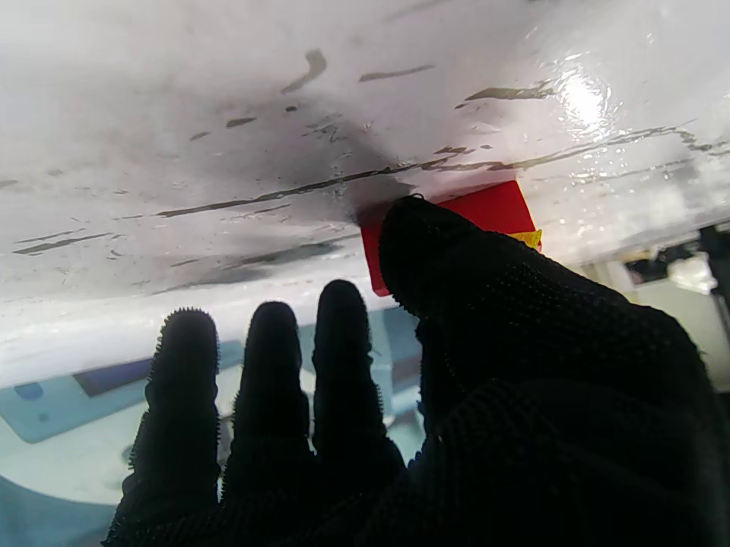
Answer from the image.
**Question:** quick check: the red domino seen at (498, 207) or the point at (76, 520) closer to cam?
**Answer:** the red domino seen at (498, 207)

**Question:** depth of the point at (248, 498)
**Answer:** around 8.1 centimeters

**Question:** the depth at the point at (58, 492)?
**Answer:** around 46.3 centimeters

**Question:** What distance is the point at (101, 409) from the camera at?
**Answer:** around 51.8 centimeters

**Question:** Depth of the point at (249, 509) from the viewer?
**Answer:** around 7.8 centimeters

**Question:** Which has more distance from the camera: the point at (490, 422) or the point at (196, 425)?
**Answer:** the point at (196, 425)

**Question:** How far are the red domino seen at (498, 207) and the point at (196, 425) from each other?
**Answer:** around 8.7 centimeters

